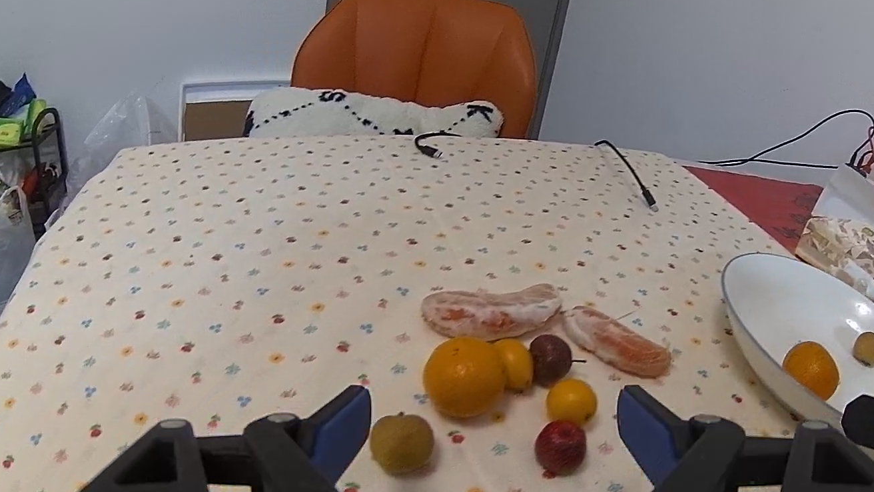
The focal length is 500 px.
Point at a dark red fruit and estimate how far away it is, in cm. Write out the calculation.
Pixel: (559, 443)
Edge pixels: (534, 447), (586, 447)
Apparent size = 586 - 534 = 52 px
Real size ≈ 2.3 cm
Depth = focal length · real size / apparent size = 500 · 2.3 / 52 = 22.1 cm
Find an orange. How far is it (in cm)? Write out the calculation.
Pixel: (463, 371)
Edge pixels: (431, 399), (497, 352)
Apparent size = √((497 - 431)² + (399 - 352)²) = 81 px
Real size ≈ 3.7 cm
Depth = focal length · real size / apparent size = 500 · 3.7 / 81 = 22.8 cm
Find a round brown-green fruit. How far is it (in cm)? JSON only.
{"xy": [400, 440], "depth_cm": 19.2}
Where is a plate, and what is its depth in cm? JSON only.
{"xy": [781, 301], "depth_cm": 36.4}
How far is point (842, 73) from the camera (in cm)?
78.5
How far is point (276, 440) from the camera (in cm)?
8.7
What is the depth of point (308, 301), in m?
0.28
